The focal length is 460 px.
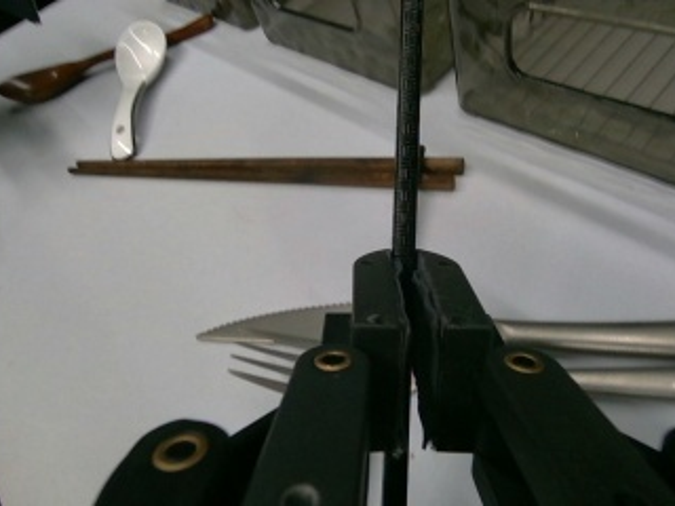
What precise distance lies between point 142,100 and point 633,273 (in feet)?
1.07

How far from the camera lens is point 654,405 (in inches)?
5.17

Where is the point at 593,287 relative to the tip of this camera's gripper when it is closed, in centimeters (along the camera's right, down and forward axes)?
(7.8, 0.6, 4.7)

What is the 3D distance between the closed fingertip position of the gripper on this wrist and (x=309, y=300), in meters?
0.09

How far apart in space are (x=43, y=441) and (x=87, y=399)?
0.02 m

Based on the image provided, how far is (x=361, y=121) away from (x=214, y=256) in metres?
0.11

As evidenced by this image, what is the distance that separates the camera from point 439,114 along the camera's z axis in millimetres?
233

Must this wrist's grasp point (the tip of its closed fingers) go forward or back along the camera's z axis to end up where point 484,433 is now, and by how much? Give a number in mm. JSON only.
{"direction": "back", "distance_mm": 43}

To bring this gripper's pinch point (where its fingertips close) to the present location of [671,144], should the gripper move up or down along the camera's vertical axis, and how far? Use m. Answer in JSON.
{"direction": "up", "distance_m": 0.046}

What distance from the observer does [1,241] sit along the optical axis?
289mm

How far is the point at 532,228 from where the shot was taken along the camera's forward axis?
0.18 meters

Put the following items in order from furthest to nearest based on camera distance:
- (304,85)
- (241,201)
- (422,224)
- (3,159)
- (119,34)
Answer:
1. (119,34)
2. (3,159)
3. (304,85)
4. (241,201)
5. (422,224)

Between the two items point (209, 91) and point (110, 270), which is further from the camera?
point (209, 91)

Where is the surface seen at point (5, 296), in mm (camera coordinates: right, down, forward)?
(-182, 24, 257)

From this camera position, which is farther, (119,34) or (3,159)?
(119,34)

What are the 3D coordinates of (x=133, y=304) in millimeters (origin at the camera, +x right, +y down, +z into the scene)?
(-97, 25, 223)

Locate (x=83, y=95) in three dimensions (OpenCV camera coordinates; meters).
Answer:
(-0.200, -0.124, 0.368)

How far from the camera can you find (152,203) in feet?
0.86

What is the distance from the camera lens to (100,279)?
0.24m

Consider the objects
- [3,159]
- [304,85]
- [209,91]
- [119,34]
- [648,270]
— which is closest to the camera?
[648,270]

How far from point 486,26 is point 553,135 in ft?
0.18

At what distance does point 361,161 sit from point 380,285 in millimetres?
150

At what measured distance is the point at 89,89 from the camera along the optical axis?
0.37 metres

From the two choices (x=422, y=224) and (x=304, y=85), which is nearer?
(x=422, y=224)

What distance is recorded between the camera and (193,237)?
0.778ft

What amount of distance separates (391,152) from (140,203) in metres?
0.15

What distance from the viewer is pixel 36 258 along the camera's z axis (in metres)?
0.27
